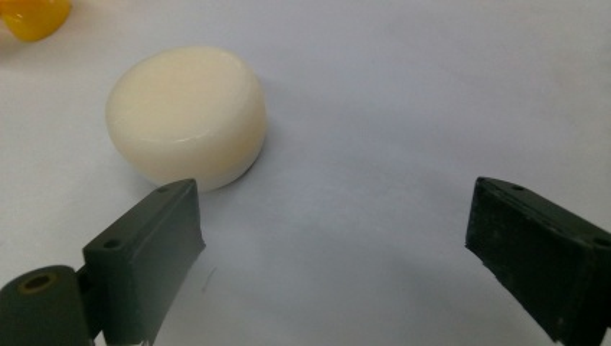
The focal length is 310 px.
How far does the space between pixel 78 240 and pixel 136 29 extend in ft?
0.483

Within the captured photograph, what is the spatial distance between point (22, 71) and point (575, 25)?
351 mm

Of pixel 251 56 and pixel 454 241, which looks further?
pixel 251 56

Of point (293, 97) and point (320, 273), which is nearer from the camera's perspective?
point (320, 273)

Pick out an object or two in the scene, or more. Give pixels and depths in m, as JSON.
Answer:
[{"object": "puck", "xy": [186, 114], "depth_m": 0.126}]

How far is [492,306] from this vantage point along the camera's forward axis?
121mm

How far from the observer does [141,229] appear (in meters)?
0.068

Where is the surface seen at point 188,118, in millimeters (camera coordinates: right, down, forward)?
(-47, -21, 125)

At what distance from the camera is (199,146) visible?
0.121 meters

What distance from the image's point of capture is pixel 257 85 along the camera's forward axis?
0.464ft

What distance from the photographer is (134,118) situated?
0.410 feet

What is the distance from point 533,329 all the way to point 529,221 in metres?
0.074

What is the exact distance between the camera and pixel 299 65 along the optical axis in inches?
7.45

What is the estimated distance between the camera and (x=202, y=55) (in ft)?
0.469

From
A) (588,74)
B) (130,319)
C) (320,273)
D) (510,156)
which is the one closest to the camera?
(130,319)

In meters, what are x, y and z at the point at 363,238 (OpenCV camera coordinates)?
(0.025, 0.028, 0.135)

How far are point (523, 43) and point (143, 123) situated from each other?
220 millimetres

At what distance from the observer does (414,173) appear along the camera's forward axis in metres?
0.150
